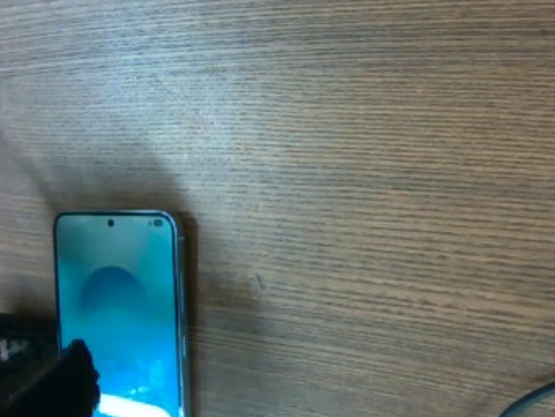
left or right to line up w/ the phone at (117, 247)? left
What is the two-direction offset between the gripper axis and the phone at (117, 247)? 0.107m left, 0.055m down
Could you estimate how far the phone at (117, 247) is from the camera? 0.240m
